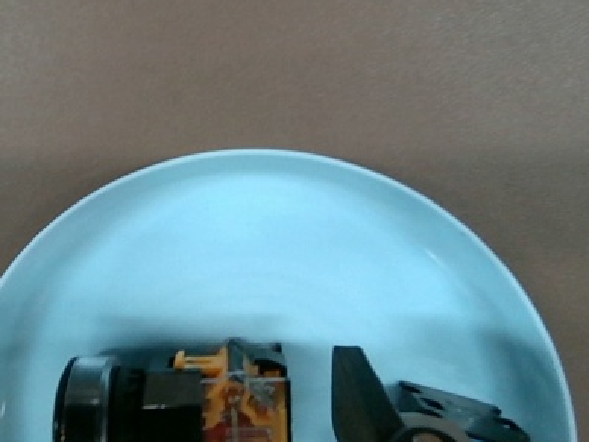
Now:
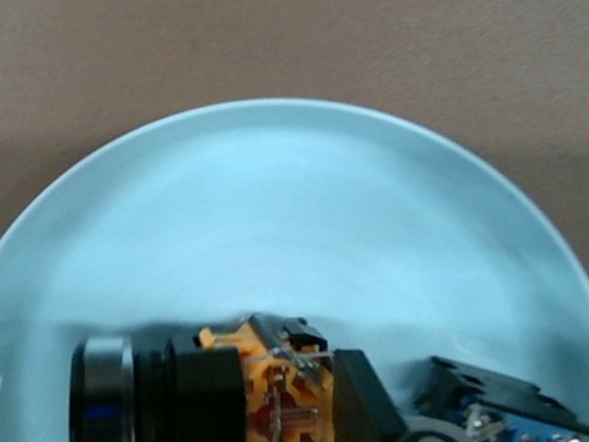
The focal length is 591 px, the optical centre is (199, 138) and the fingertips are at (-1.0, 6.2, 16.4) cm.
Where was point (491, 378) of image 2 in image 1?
[452, 402]
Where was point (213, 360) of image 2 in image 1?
[177, 380]
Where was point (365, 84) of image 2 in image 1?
[331, 130]
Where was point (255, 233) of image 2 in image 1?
[232, 266]
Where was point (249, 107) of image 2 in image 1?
[224, 156]
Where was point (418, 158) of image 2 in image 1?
[378, 199]
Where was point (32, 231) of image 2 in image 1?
[36, 261]
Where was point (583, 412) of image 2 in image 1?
[538, 433]
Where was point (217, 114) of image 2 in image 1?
[196, 162]
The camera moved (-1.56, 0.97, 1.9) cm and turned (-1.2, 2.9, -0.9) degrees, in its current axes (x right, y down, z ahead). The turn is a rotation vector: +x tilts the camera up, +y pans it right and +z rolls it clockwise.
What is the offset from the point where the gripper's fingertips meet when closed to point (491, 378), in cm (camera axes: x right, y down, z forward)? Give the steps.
In image 1: (452, 402)
Lens distortion: small
Without the rotation = (452, 402) rotated by (1.2, -2.9, 0.9) degrees = (411, 386)
Shift in x = 411 - 491 = -80 px
Pixels from centre = 411 - 199 = 212 px
Depth = (focal length * move right - pixels from centre * move ahead) / shift = (591 * (-1.56) - 212 * 1.9) / (-80) = (-921.96 - 402.8) / (-80) = -1324.76 / (-80) = 16.6 cm
Right of the camera = (x - centre x) * depth / focal length = (491 - 199) * 16.6 / 591 = 8.2 cm
Down from the camera = (y - centre y) * depth / focal length = (378 - 138) * 16.6 / 591 = 6.7 cm
From the fingertips = (right, down, depth) - fingertips = (8.2, 6.7, 16.6) - (-1.0, 6.2, 16.4) = (9.2, 0.5, 0.2) cm
If I closed now, would that point be between the fingertips? no
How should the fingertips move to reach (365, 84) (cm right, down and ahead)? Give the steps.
In image 1: (331, 130)
Lens distortion: small
Without the rotation = (331, 130) rotated by (1.2, -2.9, 0.9) degrees = (300, 120)
Shift in x = 300 - 365 = -65 px
Pixels from centre = 300 - 199 = 101 px
Depth = (focal length * move right - pixels from centre * move ahead) / shift = (591 * (-1.56) - 101 * 1.9) / (-65) = (-921.96 - 191.9) / (-65) = -1113.86 / (-65) = 17.1 cm
Right of the camera = (x - centre x) * depth / focal length = (365 - 199) * 17.1 / 591 = 4.8 cm
Down from the camera = (y - centre y) * depth / focal length = (84 - 138) * 17.1 / 591 = -1.6 cm
From the fingertips = (right, down, depth) - fingertips = (4.8, -1.6, 17.1) - (-1.0, 6.2, 16.4) = (5.8, -7.8, 0.7) cm
If I closed now, would that point be between the fingertips? no
